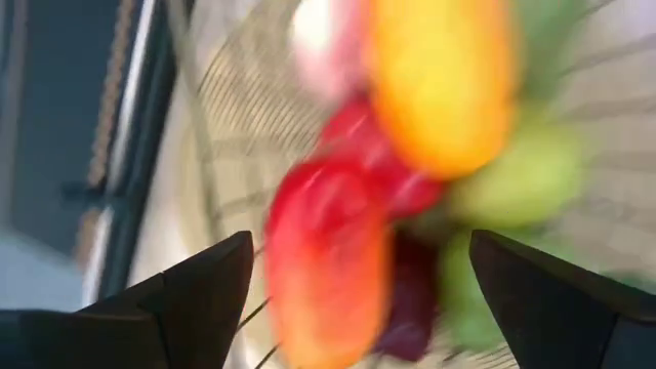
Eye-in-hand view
**Question:** Need depth of the red-orange fruit @ (319, 255) from the camera.
1) 140mm 2) 70mm
**Answer:** 1

**Question:** Depth-wise, which is further back, the spot at (416, 90) or the spot at (76, 207)?
1) the spot at (76, 207) 2) the spot at (416, 90)
**Answer:** 1

**Question:** Which has the lower depth value, the spot at (621, 136) or the spot at (501, 107)?
1) the spot at (501, 107) 2) the spot at (621, 136)
**Answer:** 1

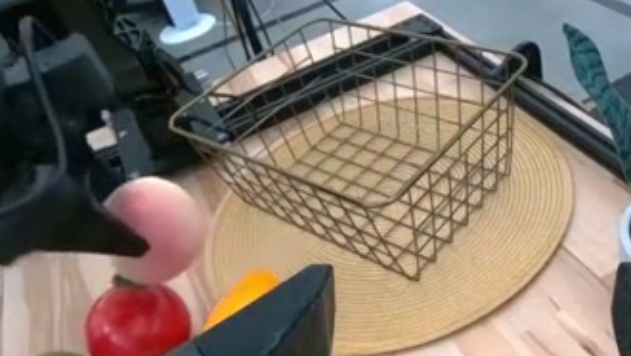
**Question:** Need depth of the spot at (35, 272) from the camera.
1) 1516mm 2) 3178mm 3) 6663mm 4) 723mm
**Answer:** 4

**Question:** Depth-wise, which is further back, the peach @ (153, 228) or the basket @ (373, 142)?
1) the peach 2) the basket
**Answer:** 2

**Question:** Which has the lower depth value, the spot at (8, 25) or the spot at (587, 154)?
1) the spot at (587, 154) 2) the spot at (8, 25)
**Answer:** 1

